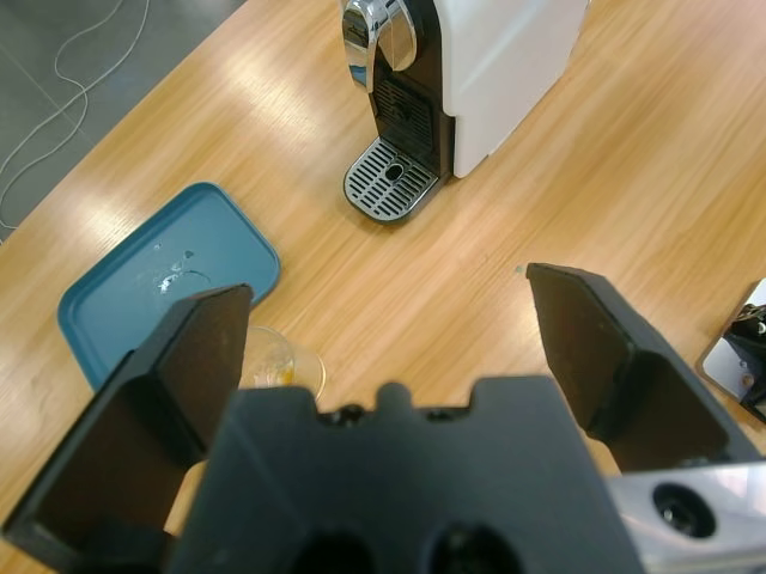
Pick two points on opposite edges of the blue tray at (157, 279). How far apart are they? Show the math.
Physical size ≈ 25.0 cm
Edges: (62, 332), (255, 227)
Size in the image = √((255 − 62)² + (332 − 227)²) = 220 px
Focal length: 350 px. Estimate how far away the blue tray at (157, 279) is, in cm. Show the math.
Distance = focal length × physical size ÷ size in the image = 350 × 25.0 ÷ 220 = 39.8 cm
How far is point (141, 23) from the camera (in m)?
1.602
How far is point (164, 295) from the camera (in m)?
0.395
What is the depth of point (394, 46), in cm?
23.1
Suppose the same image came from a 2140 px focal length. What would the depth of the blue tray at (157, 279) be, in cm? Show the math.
Distance = focal length × physical size ÷ size in the image = 2140 × 25.0 ÷ 220 = 243.2 cm
